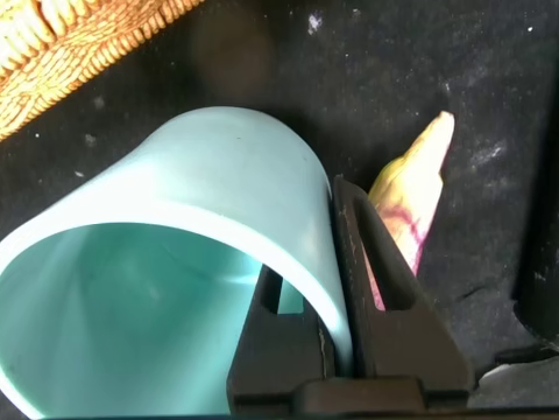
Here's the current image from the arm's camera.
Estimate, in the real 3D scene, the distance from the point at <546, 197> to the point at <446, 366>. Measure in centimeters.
12.2
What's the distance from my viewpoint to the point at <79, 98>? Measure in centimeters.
15.3
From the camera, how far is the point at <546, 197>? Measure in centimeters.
15.1
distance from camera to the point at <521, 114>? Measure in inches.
5.8
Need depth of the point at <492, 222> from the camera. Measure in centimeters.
16.6
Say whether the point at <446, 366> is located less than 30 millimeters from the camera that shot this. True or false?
false
